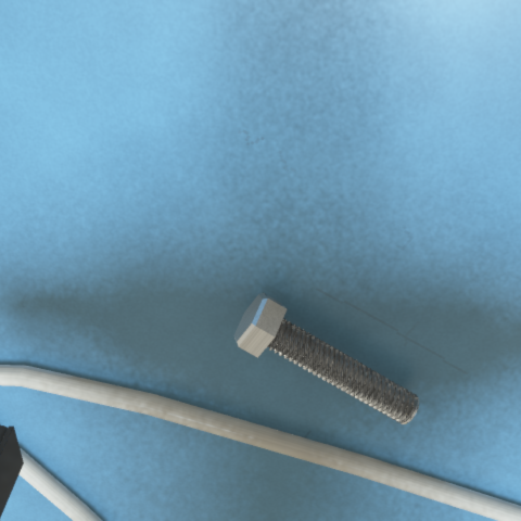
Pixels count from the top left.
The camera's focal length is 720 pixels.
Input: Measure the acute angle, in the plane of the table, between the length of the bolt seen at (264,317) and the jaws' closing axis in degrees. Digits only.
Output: 32
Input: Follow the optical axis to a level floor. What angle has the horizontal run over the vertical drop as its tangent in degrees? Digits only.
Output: 33
